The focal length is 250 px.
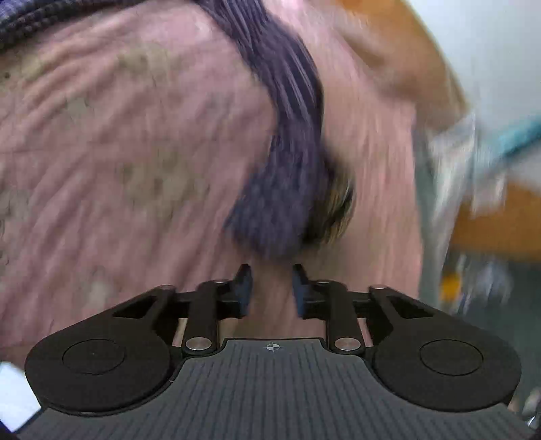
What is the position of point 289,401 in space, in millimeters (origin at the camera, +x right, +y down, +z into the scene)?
(3, 33, 42)

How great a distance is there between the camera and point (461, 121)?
55.9 centimetres

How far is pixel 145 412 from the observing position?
3.6 cm

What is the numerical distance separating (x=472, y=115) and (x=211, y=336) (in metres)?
0.872

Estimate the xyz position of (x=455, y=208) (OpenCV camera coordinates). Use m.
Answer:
(0.597, -0.087, 0.679)

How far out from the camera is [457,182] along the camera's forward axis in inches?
25.61

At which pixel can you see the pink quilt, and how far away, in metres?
[118,142], 0.168 metres

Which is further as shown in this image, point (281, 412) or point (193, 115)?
point (193, 115)

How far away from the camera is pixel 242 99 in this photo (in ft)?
0.892

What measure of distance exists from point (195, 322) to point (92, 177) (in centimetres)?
15.5

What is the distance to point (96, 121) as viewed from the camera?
0.157m

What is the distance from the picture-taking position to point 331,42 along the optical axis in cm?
50.8

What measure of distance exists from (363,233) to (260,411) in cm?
34.5

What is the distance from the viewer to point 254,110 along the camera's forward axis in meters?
0.279

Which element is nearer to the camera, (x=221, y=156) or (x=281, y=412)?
(x=281, y=412)

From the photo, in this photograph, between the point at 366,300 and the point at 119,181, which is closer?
the point at 366,300

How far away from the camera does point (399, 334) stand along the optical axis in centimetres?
6.1

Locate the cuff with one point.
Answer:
(280, 216)

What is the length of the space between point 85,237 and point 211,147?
0.143 metres
